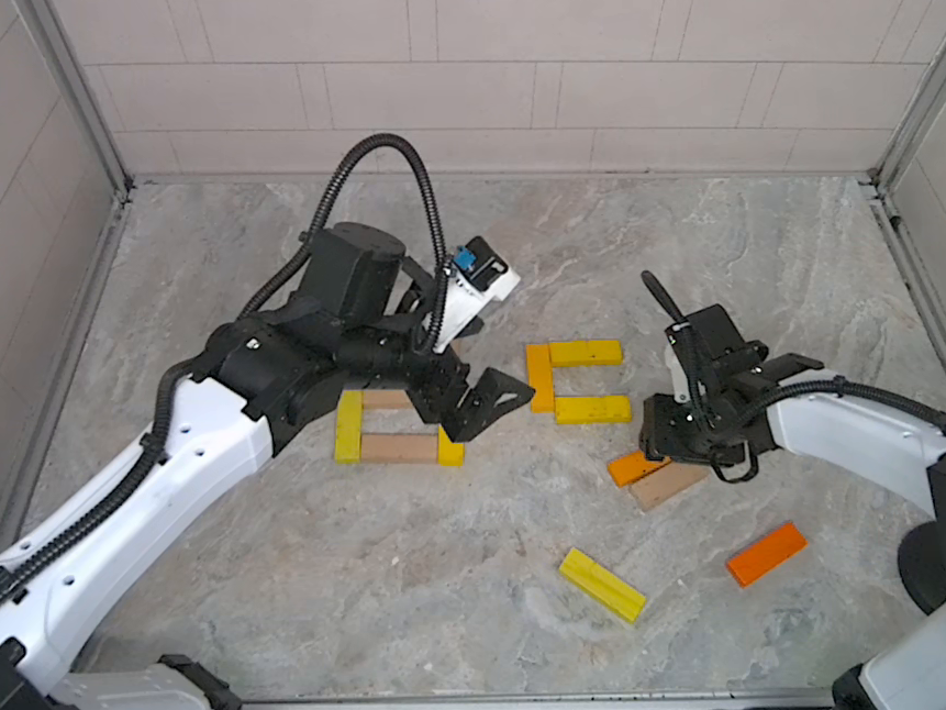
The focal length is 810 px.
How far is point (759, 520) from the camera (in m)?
0.900
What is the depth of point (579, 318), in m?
1.077
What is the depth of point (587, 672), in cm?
80.0
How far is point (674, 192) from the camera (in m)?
1.222
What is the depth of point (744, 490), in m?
0.913
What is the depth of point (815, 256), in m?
1.138
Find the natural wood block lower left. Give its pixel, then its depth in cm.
(379, 447), 94.3 cm
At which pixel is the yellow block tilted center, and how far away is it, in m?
(622, 598), 0.819 m
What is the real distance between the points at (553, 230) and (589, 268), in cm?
8.9
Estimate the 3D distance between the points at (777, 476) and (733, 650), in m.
0.203
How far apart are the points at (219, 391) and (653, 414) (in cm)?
49.2
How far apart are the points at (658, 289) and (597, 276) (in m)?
0.303
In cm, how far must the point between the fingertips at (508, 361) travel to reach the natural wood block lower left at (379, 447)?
28.7
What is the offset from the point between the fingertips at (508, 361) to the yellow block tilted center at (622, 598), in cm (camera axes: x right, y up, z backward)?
12.0, -25.4, -8.9
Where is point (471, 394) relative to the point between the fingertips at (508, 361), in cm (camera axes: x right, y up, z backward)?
-3.3, -1.3, 9.1
